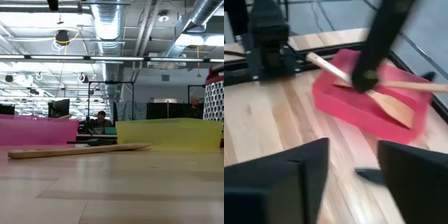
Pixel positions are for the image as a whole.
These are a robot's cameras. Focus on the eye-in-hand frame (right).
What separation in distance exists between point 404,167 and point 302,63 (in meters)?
0.532

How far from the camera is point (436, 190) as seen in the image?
62 millimetres

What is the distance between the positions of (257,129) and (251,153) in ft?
0.186

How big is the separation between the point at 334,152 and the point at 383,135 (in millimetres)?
117

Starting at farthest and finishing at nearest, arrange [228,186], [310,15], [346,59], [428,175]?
[310,15], [346,59], [428,175], [228,186]

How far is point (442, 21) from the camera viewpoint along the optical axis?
293.4cm

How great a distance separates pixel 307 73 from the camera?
0.571m

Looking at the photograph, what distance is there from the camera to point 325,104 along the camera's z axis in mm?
468

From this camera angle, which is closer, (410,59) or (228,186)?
(228,186)

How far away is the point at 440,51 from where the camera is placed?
7.902 feet

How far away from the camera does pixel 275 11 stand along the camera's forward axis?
1.392 feet

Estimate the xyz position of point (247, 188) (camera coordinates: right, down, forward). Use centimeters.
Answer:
(-1.6, 1.4, 3.6)

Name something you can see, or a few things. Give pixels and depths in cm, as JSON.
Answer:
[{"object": "red tray", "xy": [346, 105], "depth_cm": 43.6}]

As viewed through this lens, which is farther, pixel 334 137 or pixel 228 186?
pixel 334 137

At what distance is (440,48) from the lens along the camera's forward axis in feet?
8.071

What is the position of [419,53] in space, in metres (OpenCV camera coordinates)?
(0.964, -0.671, 2.321)

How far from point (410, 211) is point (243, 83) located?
1.725ft

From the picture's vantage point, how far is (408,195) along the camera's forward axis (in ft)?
0.257
